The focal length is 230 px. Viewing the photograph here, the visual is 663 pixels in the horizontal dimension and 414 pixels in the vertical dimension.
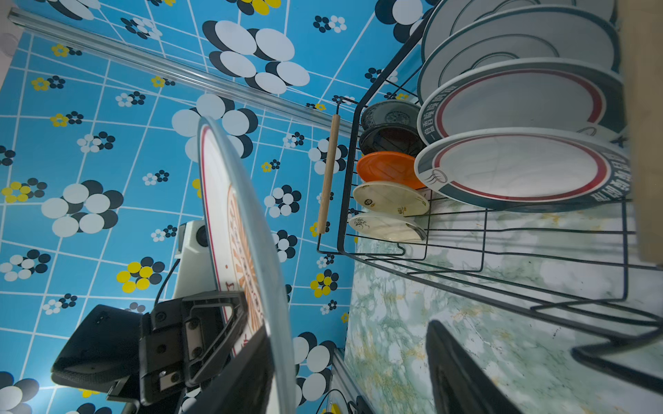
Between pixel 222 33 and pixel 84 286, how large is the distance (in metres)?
0.68

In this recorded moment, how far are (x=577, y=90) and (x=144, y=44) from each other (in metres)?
0.90

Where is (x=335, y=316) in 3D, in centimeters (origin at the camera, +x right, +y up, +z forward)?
(-5.2, -37.6, 80.3)

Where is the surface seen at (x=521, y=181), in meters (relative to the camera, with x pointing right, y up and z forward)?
(0.188, 0.020, 0.255)

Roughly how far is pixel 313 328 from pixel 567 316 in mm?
697

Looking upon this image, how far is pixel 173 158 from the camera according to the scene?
2.173ft

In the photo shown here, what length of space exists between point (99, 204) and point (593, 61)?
3.132 feet

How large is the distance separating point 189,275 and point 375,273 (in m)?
0.46

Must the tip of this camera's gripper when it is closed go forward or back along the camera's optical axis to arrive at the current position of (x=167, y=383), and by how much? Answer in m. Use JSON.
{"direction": "forward", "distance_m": 0.091}

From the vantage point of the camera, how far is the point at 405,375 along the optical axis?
0.45 m

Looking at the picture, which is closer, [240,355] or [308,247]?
[240,355]

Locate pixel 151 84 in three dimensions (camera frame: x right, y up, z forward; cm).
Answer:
(-56.6, 31.1, 65.7)

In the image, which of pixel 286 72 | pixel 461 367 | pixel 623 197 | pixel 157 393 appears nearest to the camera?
pixel 461 367

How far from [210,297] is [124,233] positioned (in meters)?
0.63

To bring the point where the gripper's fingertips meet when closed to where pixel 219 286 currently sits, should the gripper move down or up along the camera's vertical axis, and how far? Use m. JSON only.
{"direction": "down", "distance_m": 0.025}

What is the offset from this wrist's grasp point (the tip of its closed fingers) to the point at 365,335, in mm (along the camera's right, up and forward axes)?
(41, -285, 521)

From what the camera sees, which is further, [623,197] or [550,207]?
[550,207]

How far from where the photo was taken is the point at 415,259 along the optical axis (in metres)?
0.48

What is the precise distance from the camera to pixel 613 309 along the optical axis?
212 mm

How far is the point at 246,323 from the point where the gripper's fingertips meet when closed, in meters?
0.13

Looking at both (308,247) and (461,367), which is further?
(308,247)

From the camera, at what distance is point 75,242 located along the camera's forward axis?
22.67 inches

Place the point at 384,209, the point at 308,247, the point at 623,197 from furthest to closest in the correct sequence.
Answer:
the point at 308,247
the point at 384,209
the point at 623,197

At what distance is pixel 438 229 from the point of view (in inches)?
15.94

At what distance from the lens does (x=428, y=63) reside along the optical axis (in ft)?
0.82

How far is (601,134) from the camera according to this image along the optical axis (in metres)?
0.22

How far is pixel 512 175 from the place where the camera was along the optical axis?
0.821 ft
